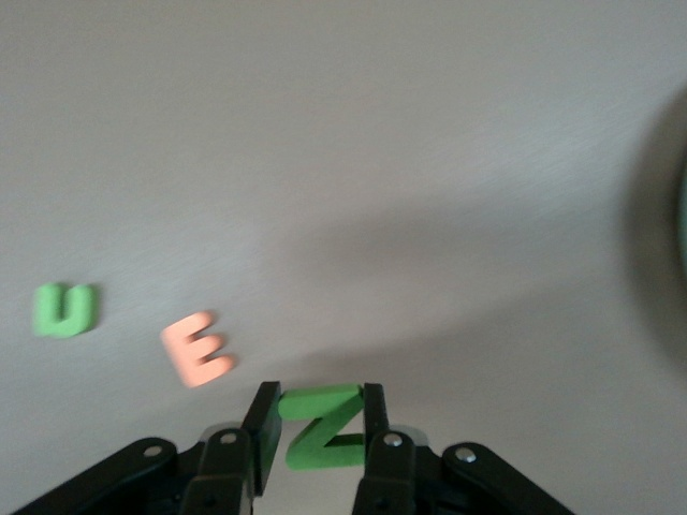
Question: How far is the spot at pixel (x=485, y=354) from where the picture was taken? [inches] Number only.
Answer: 8.0

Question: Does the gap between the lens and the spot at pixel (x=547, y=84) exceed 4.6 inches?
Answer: yes

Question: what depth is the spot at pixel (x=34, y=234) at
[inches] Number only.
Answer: 7.7

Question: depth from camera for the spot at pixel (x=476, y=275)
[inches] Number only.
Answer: 8.0

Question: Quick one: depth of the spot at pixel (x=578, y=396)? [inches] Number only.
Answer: 8.1

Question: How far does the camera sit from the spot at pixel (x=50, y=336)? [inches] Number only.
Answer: 7.8

